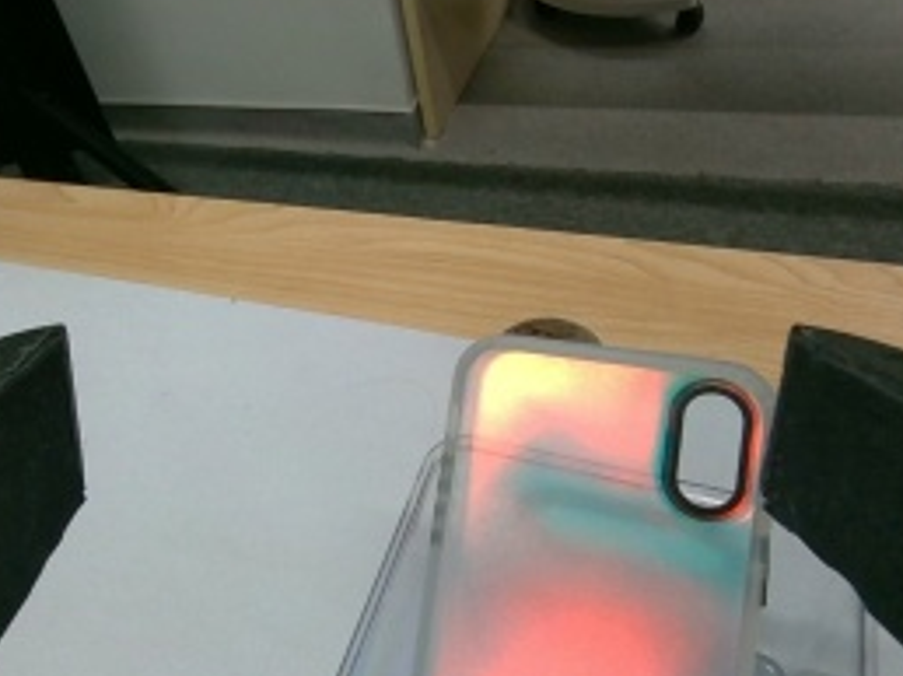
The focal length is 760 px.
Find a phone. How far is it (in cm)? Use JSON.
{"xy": [596, 527], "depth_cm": 17.7}
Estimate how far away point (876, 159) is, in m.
1.222
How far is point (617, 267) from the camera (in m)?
0.360
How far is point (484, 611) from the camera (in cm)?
17.7
